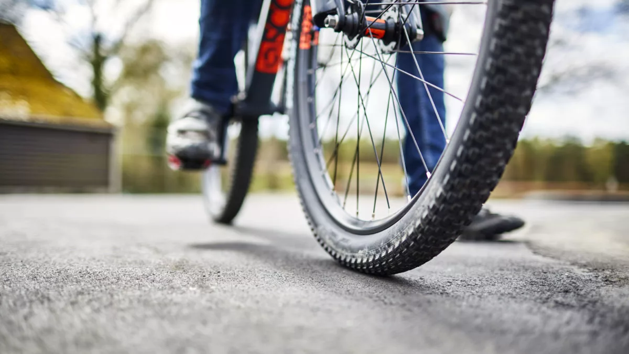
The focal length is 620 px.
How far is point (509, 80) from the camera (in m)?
0.770
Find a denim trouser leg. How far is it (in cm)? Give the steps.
Location: (422, 108)
Edge pixels: (417, 191), (425, 36)
Span in pixels = √((425 - 417)² + (191 - 36)²) = 155 px
Physical span ≈ 31.7 cm
Depth = focal length · physical span / span in pixels = 620 · 31.7 / 155 = 126.8 cm
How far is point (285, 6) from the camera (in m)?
1.341
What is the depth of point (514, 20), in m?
0.770
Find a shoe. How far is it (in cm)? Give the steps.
Location: (194, 138)
Edge pixels: (182, 169), (206, 104)
Span in pixels = √((206 - 182)² + (169 - 104)²) = 69 px
Physical span ≈ 15.7 cm
Depth = focal length · physical span / span in pixels = 620 · 15.7 / 69 = 141.1 cm
